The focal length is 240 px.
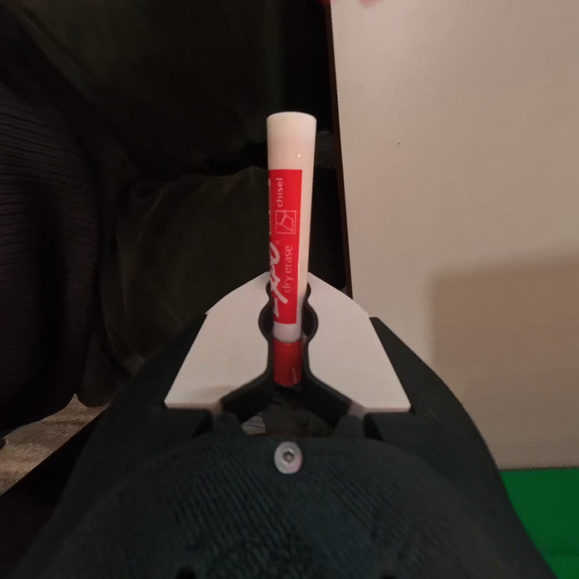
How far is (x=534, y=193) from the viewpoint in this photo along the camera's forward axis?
137 millimetres

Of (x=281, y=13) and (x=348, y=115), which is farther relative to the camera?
(x=281, y=13)

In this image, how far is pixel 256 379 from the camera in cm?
7.1

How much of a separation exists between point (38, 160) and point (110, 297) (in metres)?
0.115

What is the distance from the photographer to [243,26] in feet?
0.612

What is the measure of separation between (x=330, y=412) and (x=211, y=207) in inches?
7.98

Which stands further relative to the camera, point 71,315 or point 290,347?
point 71,315

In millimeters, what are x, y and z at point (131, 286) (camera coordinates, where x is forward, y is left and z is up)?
(227, 147, 3)

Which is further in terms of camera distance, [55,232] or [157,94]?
[157,94]

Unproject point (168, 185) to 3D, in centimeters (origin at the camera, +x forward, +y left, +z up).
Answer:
(23.3, 11.6, 10.0)

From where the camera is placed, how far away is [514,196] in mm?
138

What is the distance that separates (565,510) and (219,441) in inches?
8.39

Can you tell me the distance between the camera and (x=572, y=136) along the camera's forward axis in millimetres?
129

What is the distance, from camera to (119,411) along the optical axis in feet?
0.204

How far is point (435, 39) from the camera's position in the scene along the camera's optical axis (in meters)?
0.128

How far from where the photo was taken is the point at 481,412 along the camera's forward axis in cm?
16.5

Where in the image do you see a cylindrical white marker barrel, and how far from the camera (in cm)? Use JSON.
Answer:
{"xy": [289, 219], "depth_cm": 9.7}

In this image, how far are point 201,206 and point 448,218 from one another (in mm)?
193
